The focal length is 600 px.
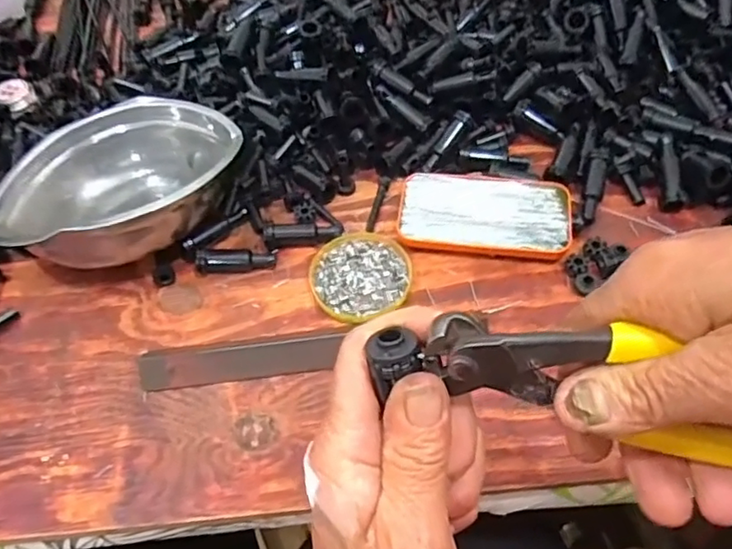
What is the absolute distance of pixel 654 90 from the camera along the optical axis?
59.3 centimetres

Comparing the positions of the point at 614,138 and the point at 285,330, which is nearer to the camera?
the point at 285,330

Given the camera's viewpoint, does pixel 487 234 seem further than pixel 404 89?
No

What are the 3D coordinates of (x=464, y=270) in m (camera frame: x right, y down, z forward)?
(0.084, -0.003, 0.508)

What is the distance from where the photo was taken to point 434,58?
585 mm

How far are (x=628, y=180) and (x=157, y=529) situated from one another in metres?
0.48

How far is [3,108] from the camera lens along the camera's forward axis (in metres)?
0.62

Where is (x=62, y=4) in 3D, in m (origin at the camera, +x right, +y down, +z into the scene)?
(-0.395, -0.351, 0.771)

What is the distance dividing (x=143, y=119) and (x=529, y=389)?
425mm

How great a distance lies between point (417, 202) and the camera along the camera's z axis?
0.53m

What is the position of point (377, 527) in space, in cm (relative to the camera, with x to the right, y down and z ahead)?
(0.4, 8.6, 20.3)

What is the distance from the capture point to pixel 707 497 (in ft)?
0.69

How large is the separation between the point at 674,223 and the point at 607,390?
15.33 inches

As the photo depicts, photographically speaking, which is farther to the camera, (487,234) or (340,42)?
(340,42)

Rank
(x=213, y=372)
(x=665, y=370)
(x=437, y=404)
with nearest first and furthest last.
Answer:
1. (x=665, y=370)
2. (x=437, y=404)
3. (x=213, y=372)

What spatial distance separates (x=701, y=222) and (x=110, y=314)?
1.690ft

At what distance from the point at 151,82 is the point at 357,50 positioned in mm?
220

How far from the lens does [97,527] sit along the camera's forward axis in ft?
1.33

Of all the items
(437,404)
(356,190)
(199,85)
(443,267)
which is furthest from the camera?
(199,85)

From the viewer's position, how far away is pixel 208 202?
0.53 meters

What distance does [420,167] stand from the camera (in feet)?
1.84

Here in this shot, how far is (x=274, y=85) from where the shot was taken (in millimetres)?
603

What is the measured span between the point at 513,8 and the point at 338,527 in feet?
2.05
